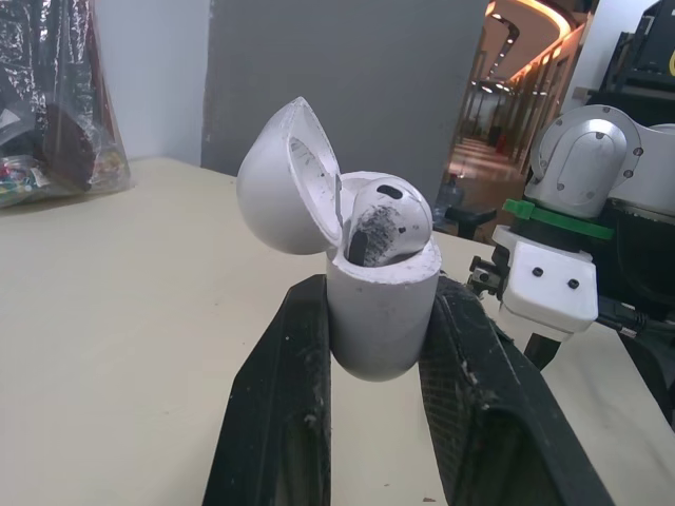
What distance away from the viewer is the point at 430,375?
75 millimetres

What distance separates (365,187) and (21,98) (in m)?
0.477

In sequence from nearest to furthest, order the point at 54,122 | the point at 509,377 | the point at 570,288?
the point at 509,377 → the point at 570,288 → the point at 54,122

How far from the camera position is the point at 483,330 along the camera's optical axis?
0.225 ft

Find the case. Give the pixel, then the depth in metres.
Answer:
(382, 306), 0.069 metres

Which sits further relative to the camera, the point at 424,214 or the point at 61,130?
the point at 61,130

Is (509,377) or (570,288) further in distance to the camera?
(570,288)

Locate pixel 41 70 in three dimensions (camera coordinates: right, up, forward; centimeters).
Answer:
(-30.1, 18.4, 41.8)

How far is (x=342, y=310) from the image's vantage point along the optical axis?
0.240 feet

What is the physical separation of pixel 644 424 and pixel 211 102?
82.7 cm

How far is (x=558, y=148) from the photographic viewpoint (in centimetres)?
24.2

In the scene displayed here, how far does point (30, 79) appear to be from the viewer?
1.343 ft

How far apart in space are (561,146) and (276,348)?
0.778ft

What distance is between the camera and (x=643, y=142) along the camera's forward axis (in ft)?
0.767

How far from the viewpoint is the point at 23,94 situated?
1.331 feet

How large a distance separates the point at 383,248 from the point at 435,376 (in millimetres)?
25

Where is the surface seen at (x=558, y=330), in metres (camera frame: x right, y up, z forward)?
(0.107, -0.038, 0.201)

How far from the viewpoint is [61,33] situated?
1.435 feet
